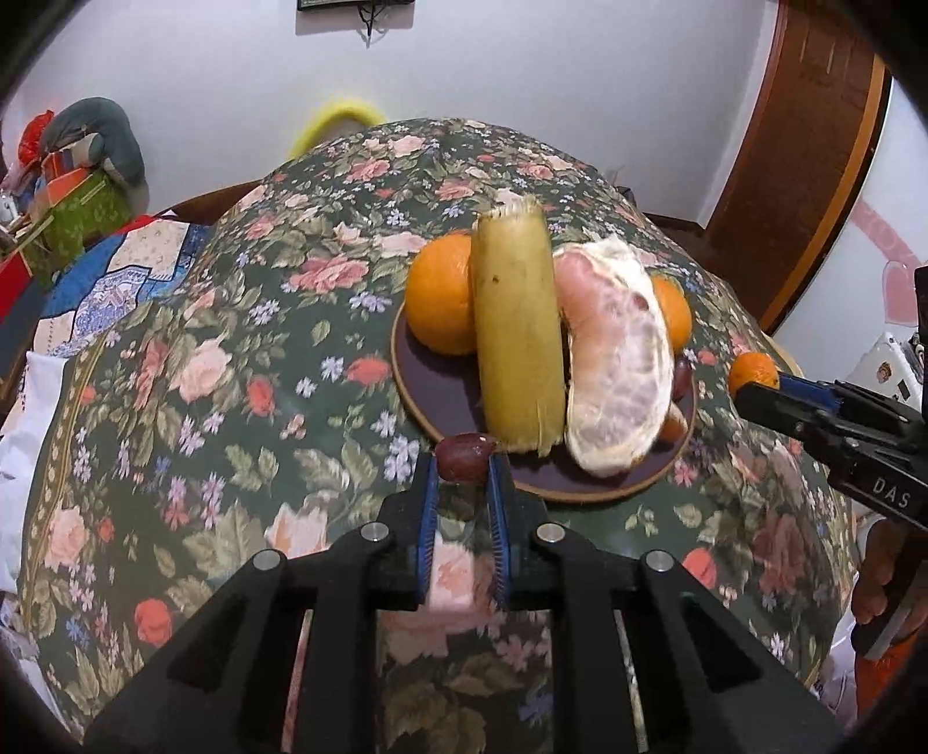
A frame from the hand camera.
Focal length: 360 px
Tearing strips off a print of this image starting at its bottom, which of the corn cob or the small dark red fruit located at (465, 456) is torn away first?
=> the small dark red fruit
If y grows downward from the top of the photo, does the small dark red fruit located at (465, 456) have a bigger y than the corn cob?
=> yes
